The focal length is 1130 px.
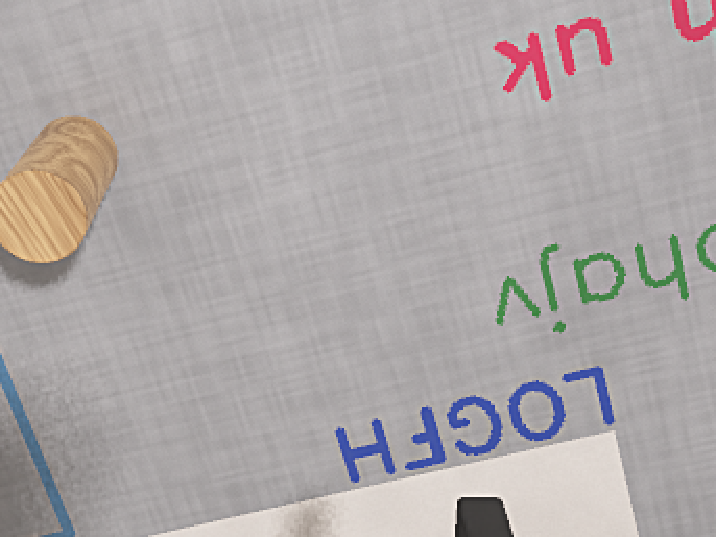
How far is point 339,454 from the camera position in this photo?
0.328m

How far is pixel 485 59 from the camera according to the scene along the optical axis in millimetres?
283

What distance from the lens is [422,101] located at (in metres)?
0.287

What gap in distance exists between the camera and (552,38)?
28.2 cm

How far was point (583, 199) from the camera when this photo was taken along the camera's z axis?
0.982ft

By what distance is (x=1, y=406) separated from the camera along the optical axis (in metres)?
0.318

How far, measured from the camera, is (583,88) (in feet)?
0.942

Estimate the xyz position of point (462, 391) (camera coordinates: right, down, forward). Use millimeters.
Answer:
(28, 34, 321)

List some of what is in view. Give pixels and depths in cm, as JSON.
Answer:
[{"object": "cylinder", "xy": [55, 191], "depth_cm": 24.6}]

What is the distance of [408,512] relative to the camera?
13.25 inches
